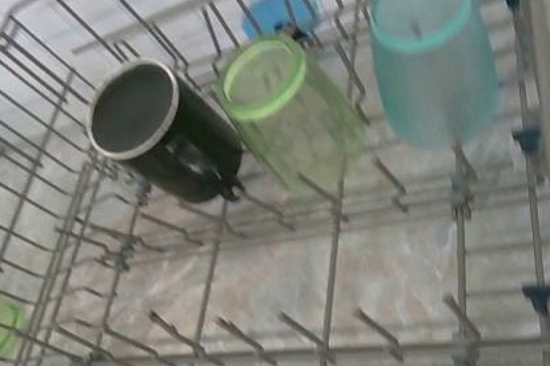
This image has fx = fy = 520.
> To decrease the gap between the teal tumbler located at x=433, y=49 and the black mug located at x=167, y=131 by moving only the teal tumbler located at x=433, y=49, do I sweep it left or right in the image?
left
> If this image were shown on a transparent display and viewed from its front, is the black mug located at x=167, y=131 to the right or left of the teal tumbler located at x=433, y=49?
left
